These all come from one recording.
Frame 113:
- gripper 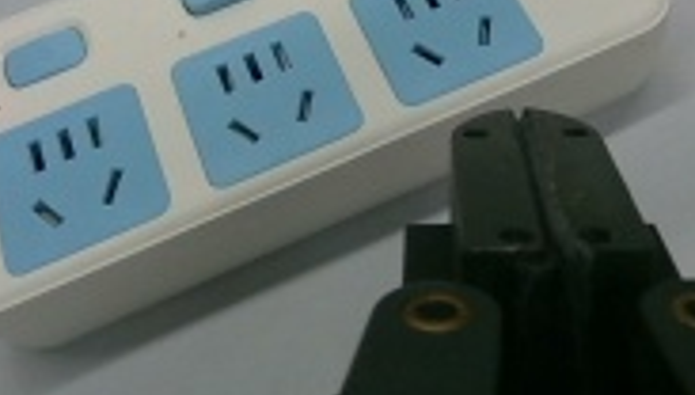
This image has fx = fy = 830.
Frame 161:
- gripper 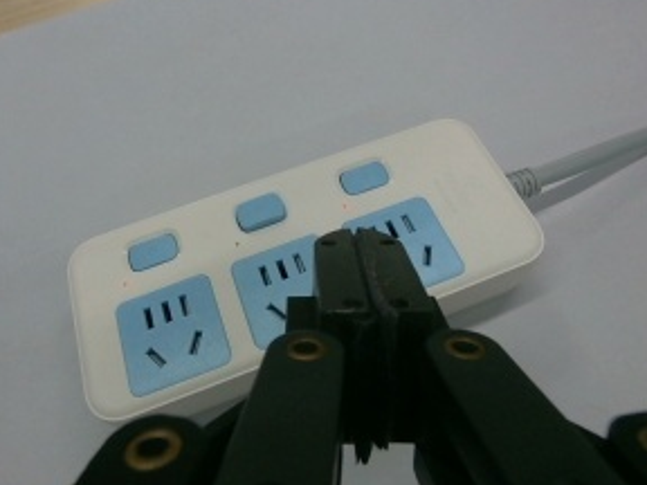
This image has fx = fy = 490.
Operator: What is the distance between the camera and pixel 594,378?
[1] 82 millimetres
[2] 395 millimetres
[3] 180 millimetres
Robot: 3
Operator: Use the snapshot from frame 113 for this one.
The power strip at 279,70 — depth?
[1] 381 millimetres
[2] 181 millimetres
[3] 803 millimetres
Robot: 2
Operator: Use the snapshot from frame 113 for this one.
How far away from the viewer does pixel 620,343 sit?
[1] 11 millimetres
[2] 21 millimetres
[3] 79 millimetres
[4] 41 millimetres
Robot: 3
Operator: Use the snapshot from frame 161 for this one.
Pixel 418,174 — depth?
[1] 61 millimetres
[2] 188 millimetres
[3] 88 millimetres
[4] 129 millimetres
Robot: 2
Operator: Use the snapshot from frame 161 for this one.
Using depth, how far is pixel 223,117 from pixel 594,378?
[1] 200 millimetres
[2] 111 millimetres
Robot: 1
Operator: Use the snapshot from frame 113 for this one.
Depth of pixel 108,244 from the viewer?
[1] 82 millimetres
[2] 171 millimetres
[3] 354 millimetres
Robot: 2
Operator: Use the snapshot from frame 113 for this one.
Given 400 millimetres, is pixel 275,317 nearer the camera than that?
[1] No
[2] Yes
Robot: 2
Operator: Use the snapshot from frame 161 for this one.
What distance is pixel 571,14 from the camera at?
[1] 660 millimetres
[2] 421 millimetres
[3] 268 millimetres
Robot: 3
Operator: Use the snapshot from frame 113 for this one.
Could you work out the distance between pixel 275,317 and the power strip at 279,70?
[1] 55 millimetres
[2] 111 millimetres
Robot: 1
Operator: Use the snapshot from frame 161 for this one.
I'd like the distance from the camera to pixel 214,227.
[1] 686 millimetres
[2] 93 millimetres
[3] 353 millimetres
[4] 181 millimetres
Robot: 4
